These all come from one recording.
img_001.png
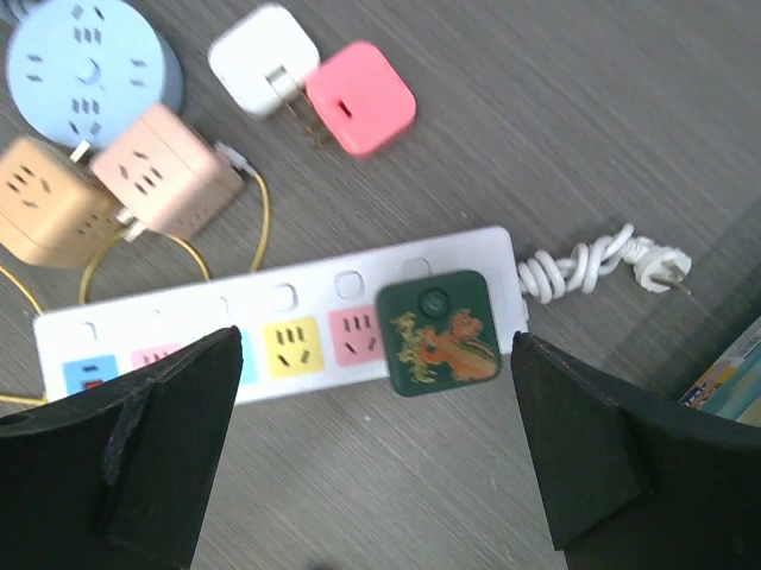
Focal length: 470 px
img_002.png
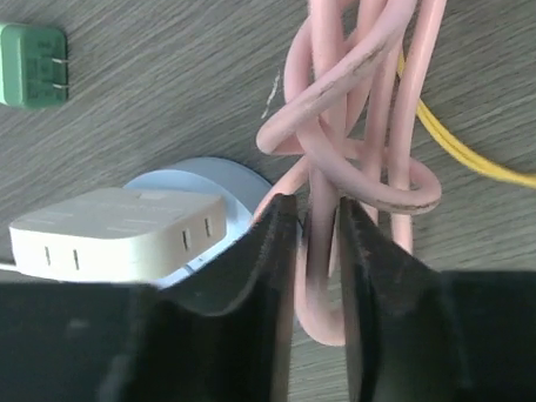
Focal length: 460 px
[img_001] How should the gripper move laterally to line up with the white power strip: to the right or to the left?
left
